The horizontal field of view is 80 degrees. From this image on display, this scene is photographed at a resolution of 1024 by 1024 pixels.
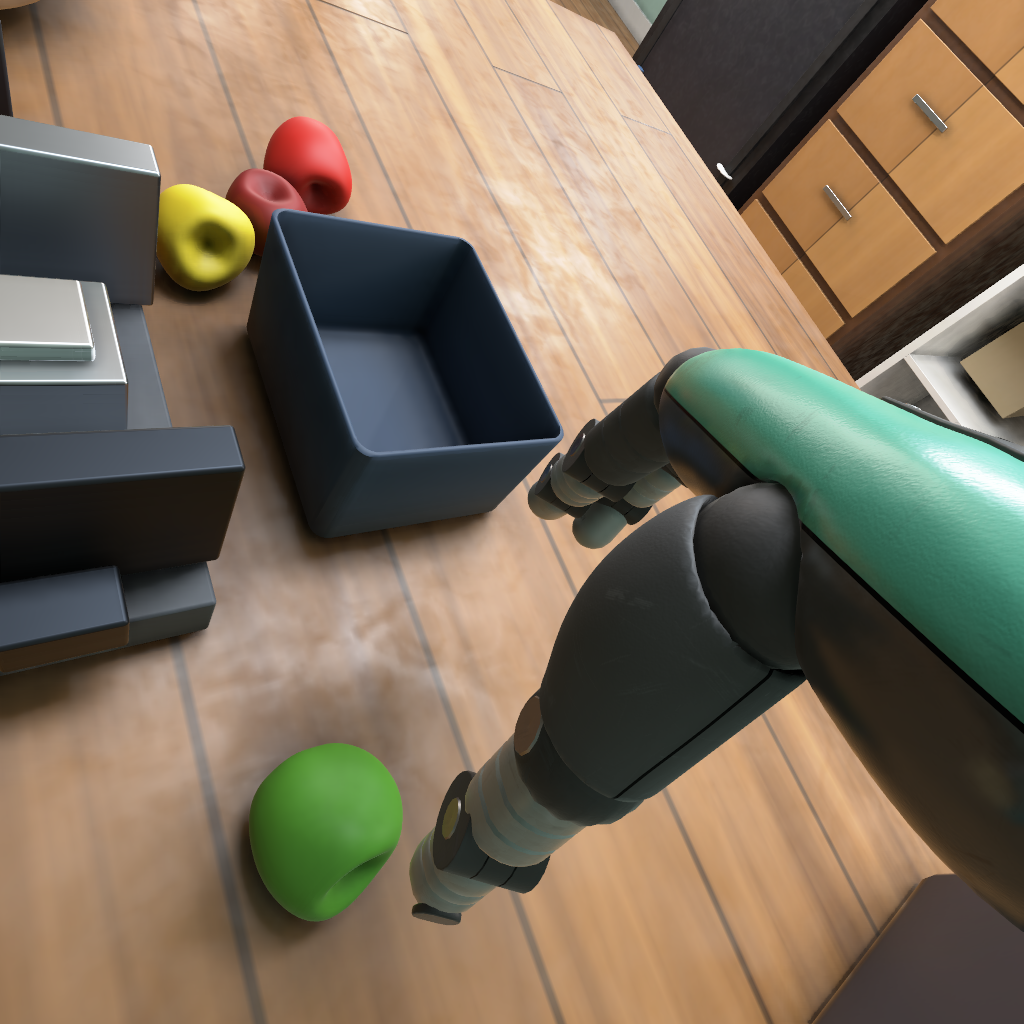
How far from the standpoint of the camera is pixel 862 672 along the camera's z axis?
7.3 cm

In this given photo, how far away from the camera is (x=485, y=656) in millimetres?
359

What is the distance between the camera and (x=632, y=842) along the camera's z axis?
34.8cm

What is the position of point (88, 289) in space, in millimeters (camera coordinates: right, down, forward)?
(-182, -96, 261)

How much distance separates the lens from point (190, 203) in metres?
0.34

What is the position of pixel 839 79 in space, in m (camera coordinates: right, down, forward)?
(1.182, -1.561, 2.184)

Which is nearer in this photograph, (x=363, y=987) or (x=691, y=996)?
(x=363, y=987)

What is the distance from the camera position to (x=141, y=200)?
0.882 feet

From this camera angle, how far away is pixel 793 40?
7.320 ft

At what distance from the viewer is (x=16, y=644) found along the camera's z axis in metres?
0.20

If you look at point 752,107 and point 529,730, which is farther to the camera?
point 752,107

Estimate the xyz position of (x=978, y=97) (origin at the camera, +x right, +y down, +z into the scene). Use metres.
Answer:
(1.403, -1.247, 1.820)

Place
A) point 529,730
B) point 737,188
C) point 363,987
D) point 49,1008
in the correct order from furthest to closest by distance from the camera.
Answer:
point 737,188, point 363,987, point 49,1008, point 529,730

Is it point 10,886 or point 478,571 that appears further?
point 478,571

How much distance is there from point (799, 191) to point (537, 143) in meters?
2.01

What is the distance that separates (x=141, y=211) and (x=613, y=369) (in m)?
0.40

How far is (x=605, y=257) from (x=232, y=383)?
0.46m

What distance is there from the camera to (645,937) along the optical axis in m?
0.33

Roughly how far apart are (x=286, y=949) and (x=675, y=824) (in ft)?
0.74

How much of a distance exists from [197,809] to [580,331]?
480 mm

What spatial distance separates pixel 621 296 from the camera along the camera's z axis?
0.65m

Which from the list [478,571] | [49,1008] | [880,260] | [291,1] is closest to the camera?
[49,1008]

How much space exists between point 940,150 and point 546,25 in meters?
1.67
